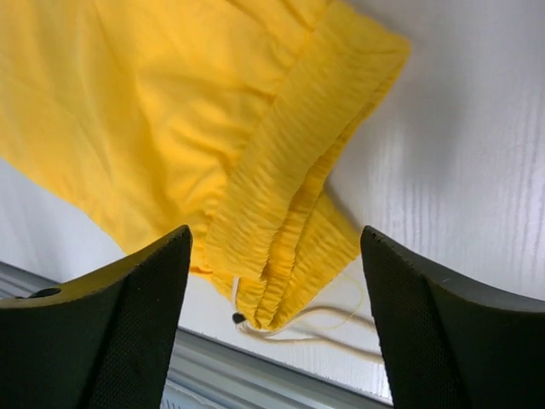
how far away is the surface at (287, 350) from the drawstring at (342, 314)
~7.4 cm
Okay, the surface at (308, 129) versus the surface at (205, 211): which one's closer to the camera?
The surface at (308, 129)
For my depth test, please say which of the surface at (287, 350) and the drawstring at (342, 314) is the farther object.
The surface at (287, 350)
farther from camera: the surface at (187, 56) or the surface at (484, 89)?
The surface at (187, 56)
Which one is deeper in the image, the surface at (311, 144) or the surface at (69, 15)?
The surface at (69, 15)
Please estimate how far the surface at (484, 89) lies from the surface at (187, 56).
~19.8 cm
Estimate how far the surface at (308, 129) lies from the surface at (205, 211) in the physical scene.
~11.5 cm
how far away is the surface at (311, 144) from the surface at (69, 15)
~27.0 cm
